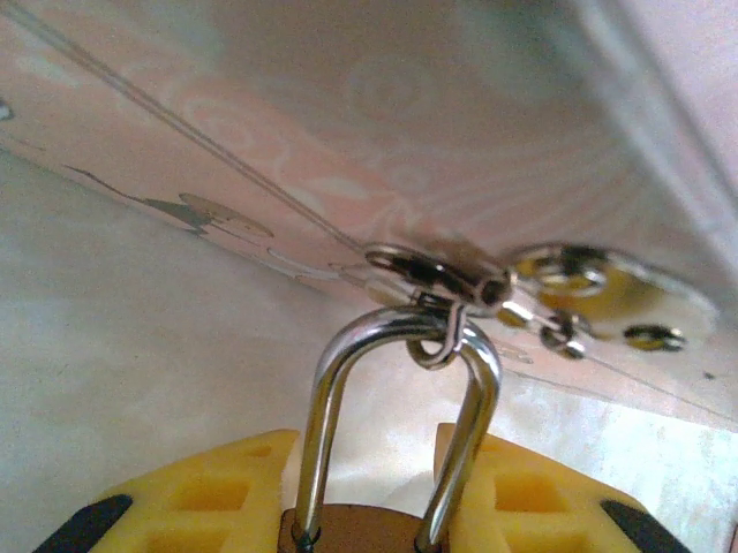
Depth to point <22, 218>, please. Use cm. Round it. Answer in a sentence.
It's 8 cm away.
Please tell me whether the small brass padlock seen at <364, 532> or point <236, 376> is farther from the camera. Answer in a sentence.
Point <236, 376> is further.
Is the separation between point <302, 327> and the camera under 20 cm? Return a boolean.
true
